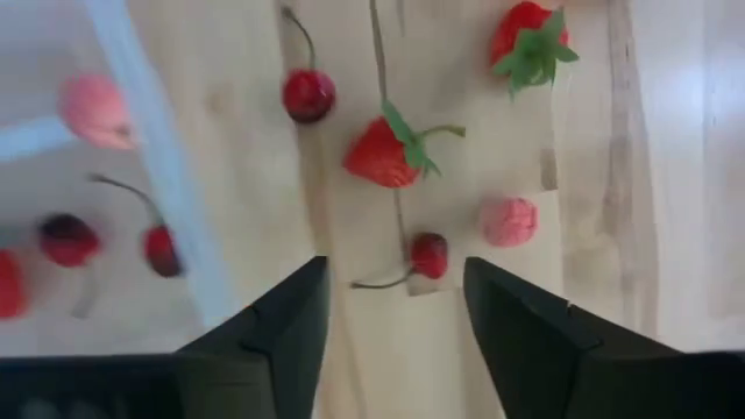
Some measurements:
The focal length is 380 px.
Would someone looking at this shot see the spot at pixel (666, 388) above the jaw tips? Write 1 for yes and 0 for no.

0.

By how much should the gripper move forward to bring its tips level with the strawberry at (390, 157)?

5.8 cm.

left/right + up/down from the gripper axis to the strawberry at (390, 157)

0.3 cm to the left / 2.1 cm up.

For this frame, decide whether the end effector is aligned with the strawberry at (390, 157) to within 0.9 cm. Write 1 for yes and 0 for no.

0

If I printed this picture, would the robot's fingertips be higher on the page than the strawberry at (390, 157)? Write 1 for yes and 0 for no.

0.

